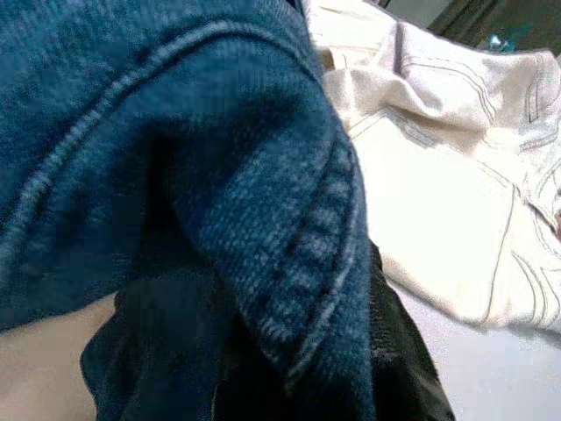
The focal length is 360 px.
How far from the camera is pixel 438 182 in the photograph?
25.1 cm

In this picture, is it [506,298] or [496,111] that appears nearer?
[506,298]

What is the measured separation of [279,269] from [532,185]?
373 mm

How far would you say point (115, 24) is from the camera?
51 mm

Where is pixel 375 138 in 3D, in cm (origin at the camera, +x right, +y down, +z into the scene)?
(6.8, -4.8, 24.1)

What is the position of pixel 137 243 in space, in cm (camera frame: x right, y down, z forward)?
(-2.6, 0.6, 6.5)

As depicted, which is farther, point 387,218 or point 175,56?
point 387,218

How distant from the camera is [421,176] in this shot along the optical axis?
0.247 metres

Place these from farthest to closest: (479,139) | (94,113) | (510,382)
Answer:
(479,139) → (510,382) → (94,113)

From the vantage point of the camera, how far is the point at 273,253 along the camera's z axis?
0.053m

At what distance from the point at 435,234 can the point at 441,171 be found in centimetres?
5.1

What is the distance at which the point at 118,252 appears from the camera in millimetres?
63

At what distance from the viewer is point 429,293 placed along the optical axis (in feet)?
0.753

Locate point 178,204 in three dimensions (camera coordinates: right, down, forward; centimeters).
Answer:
(-1.6, -0.1, 5.7)

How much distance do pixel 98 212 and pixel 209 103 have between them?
0.025 metres

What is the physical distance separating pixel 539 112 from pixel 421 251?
0.236 m

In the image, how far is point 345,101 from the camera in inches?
9.11

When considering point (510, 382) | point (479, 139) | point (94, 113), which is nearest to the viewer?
point (94, 113)

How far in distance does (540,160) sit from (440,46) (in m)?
0.180

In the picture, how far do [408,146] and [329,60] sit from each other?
9.1cm

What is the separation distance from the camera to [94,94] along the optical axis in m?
0.051

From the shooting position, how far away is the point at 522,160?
1.068 ft

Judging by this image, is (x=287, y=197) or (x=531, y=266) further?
(x=531, y=266)
